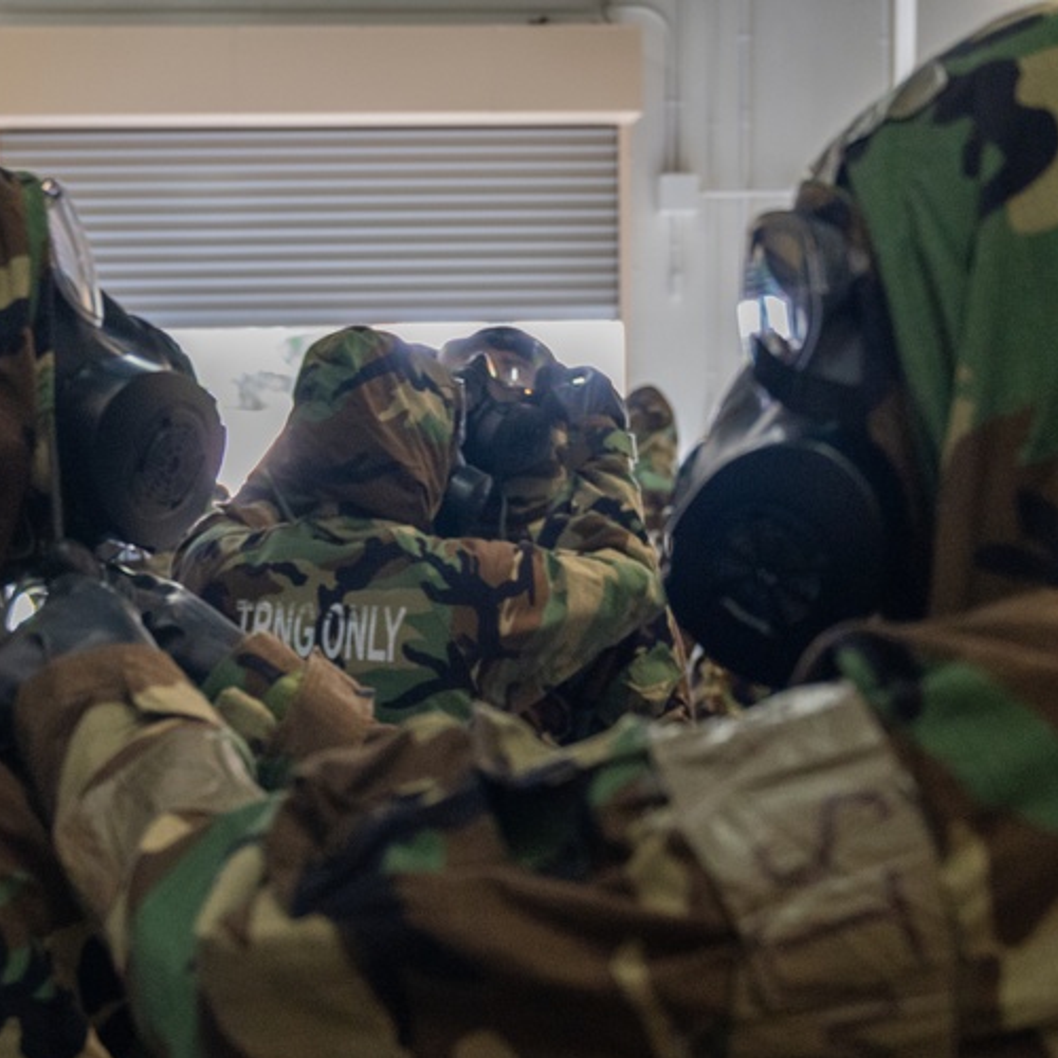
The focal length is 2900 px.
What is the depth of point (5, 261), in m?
1.711
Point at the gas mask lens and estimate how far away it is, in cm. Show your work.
Position in the image: (790, 284)
Edge pixels: (773, 354), (805, 219)
Size in pixels = √((805 − 773)² + (354 − 219)²) = 139 px
Physical size ≈ 7.4 cm
Depth = focal length × physical size / size in pixels = 2900 × 7.4 / 139 = 154.4 cm
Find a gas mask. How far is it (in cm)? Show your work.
Position in the image: (792, 466)
Edge pixels: (767, 682), (822, 221)
Size in pixels = √((822 − 767)² + (682 − 221)²) = 464 px
Physical size ≈ 24.2 cm
Depth = focal length × physical size / size in pixels = 2900 × 24.2 / 464 = 151.2 cm
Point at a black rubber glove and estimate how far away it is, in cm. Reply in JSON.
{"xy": [43, 646], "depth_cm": 159.9}
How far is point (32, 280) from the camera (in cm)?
171.8
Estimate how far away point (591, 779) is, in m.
1.340
